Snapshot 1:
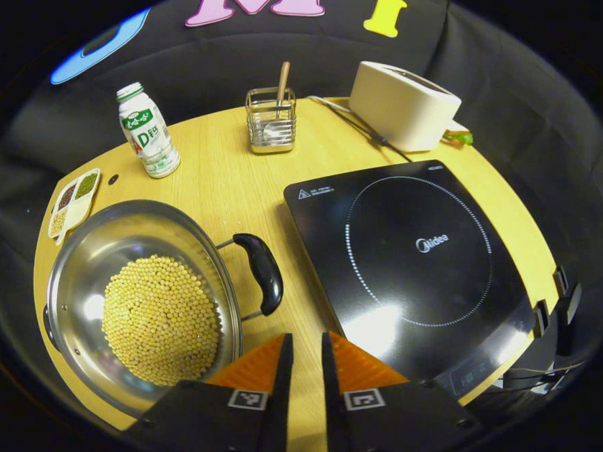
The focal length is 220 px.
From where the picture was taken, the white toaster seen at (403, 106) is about 11.0 inches away.
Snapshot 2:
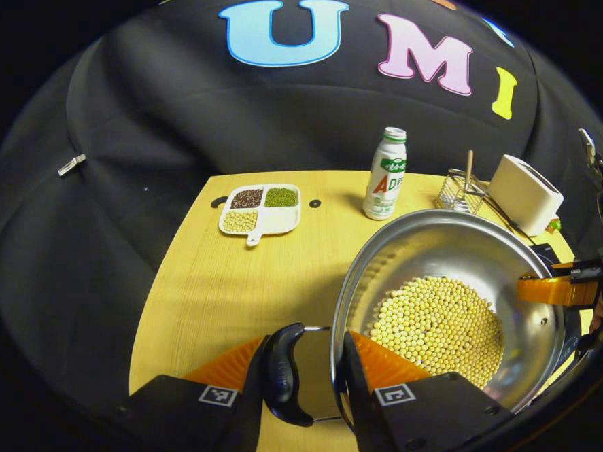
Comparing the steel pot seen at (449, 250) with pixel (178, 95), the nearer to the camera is the steel pot seen at (449, 250).
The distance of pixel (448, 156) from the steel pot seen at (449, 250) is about 24.4 inches.
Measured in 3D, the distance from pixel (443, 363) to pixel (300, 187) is 18.9 inches.
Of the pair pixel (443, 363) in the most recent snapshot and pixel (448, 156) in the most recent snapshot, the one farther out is pixel (448, 156) in the most recent snapshot.
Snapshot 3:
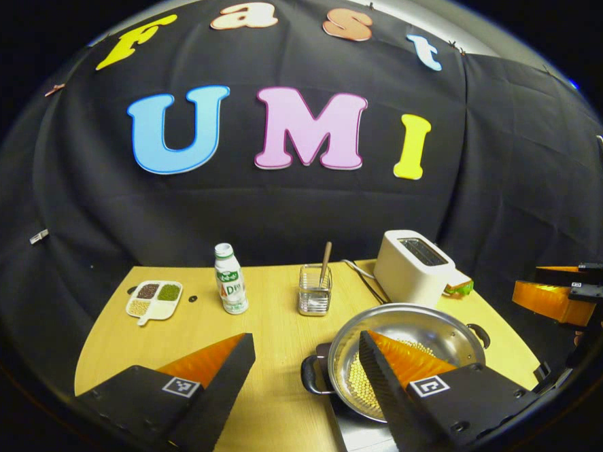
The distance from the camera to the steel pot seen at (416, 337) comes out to 12.6 inches.
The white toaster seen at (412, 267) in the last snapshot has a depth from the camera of 16.8 inches.
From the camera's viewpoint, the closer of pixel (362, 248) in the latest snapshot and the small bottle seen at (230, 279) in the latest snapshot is the small bottle seen at (230, 279) in the latest snapshot.
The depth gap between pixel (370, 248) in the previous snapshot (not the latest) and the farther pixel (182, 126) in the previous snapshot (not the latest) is 11.9 inches.
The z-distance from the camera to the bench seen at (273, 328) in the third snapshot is 17.2 inches.
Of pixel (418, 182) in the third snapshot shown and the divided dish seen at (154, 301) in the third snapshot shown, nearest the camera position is the divided dish seen at (154, 301) in the third snapshot shown.
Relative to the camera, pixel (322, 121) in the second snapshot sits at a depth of 21.2 inches.
